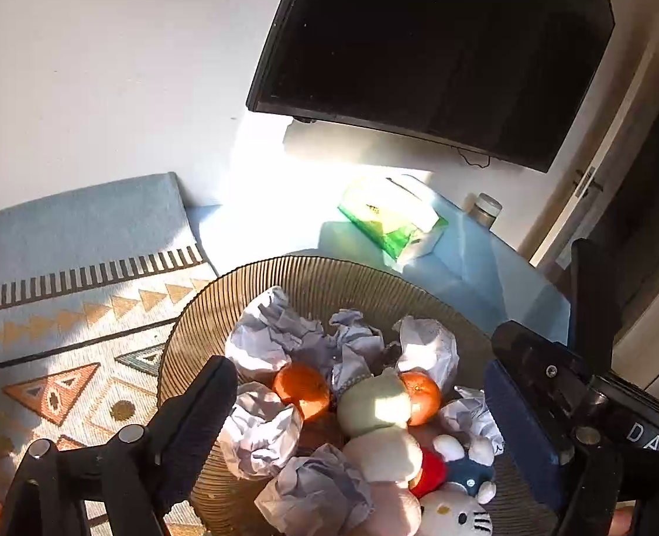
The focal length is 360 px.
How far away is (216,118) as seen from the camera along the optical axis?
0.361m

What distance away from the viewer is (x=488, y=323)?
1.440ft

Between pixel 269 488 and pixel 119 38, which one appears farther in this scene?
pixel 119 38

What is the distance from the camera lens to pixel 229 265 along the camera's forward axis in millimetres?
360

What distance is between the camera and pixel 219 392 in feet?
0.322

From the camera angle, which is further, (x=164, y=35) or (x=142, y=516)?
(x=164, y=35)

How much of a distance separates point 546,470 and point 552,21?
2.270ft

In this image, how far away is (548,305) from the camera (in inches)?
16.24

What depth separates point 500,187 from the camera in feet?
3.282

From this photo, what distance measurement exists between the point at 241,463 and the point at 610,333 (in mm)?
369

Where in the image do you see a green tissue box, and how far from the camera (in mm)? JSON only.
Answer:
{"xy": [391, 224], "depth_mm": 472}

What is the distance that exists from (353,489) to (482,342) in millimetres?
187

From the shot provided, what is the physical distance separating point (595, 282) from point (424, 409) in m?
0.237

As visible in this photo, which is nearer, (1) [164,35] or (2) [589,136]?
(1) [164,35]

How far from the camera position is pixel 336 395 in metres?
0.239

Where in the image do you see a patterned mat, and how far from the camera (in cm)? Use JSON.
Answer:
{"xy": [69, 352], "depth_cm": 21.4}

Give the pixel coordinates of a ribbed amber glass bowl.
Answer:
(303,282)

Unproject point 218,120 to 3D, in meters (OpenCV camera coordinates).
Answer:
(-0.126, -0.162, 0.363)

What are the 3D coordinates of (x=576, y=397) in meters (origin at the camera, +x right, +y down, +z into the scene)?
(0.084, 0.046, 0.097)

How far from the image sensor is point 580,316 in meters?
0.282
